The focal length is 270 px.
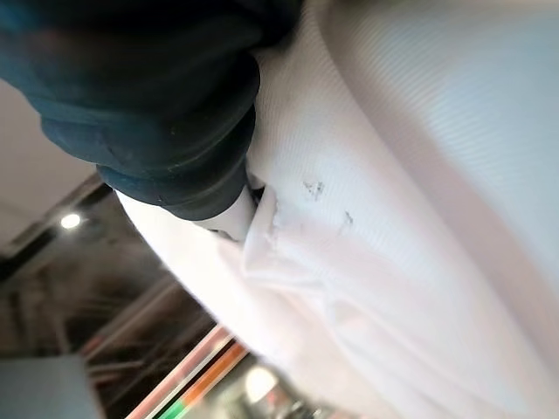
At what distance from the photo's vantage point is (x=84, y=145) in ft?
0.224

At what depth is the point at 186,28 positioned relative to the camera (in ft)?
0.172

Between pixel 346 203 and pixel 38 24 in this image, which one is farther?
pixel 346 203

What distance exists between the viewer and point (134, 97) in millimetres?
56

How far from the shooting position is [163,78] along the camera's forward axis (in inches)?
2.19

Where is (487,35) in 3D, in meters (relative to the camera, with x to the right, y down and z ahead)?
(0.042, -0.036, 0.052)

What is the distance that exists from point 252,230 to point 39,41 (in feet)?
0.225

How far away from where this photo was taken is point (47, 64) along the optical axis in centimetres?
5.1

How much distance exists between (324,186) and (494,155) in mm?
37

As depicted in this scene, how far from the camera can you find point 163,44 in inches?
2.04

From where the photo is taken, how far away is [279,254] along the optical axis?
0.315ft

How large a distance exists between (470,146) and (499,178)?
10 mm

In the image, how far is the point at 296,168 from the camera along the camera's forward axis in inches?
2.85

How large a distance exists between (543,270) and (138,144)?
0.103 meters

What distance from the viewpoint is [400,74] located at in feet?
0.199

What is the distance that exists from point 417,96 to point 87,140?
77 mm

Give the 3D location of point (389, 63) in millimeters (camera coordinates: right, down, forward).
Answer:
(27, -35, 61)

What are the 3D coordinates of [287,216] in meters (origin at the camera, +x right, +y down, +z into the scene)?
(0.007, -0.002, 0.087)

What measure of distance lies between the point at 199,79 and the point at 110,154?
2.9cm
